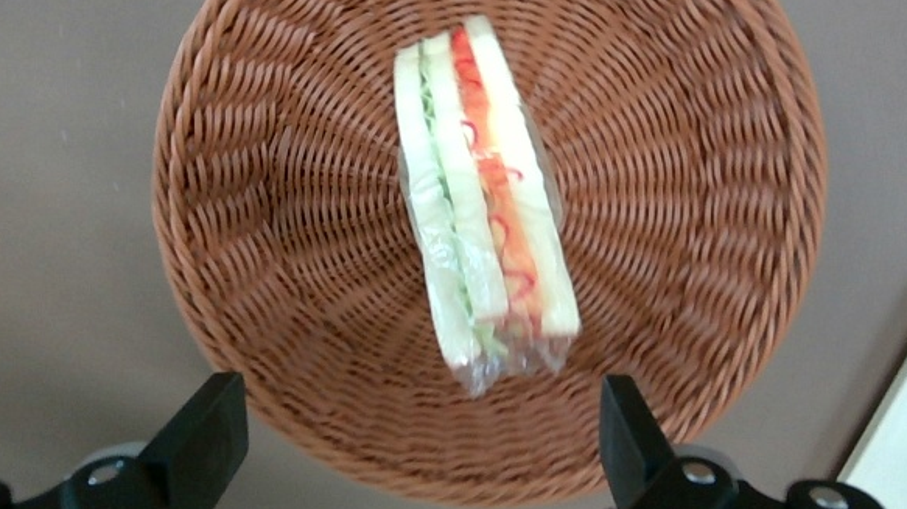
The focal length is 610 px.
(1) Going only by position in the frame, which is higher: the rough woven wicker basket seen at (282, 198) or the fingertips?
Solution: the rough woven wicker basket seen at (282, 198)
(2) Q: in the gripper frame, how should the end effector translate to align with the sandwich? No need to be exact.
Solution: right by 2 centimetres, then up by 4 centimetres
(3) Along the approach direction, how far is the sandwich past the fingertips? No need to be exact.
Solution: 5 centimetres
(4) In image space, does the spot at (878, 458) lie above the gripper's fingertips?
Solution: no
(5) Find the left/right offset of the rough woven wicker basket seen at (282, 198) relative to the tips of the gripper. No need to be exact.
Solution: left by 8 centimetres
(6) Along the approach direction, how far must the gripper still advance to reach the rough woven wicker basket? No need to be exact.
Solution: 15 centimetres
